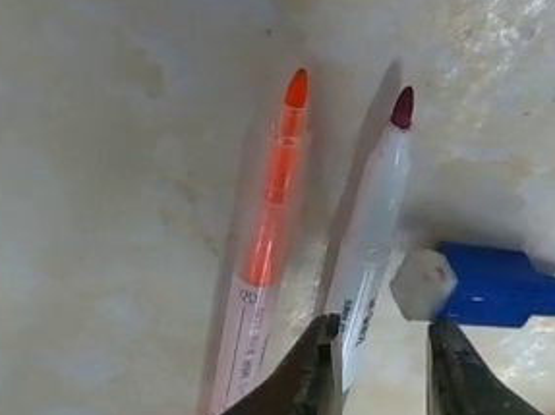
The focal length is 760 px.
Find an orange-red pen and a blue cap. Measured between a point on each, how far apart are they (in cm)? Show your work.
Orange-red pen: at (267, 213), depth ≈ 14.3 cm
Blue cap: at (503, 290), depth ≈ 15.1 cm
Difference across the image ≈ 4.8 cm
Depth difference = 15.1 - 14.3 = 0.8 cm
Total distance = √(difference across the image² + depth difference²) = √(4.8² + 0.8²) = 4.9 cm
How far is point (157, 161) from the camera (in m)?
0.135
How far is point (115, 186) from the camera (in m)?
0.138
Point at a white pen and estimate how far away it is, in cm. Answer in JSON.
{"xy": [366, 246], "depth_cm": 14.7}
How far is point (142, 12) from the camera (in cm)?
11.5
